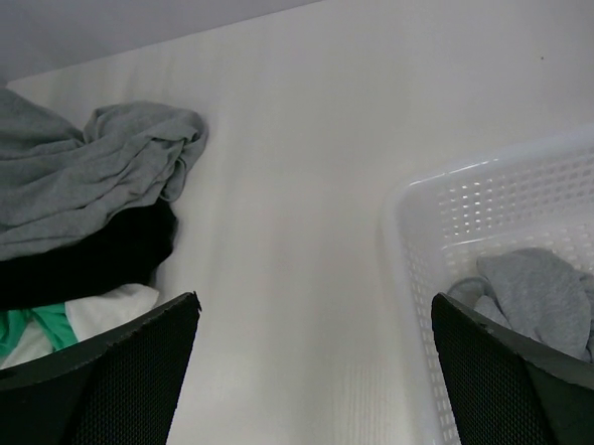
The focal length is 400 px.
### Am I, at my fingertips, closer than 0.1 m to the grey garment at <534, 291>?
no

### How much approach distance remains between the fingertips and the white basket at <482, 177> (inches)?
7.2

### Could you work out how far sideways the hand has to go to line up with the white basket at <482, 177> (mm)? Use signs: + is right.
143

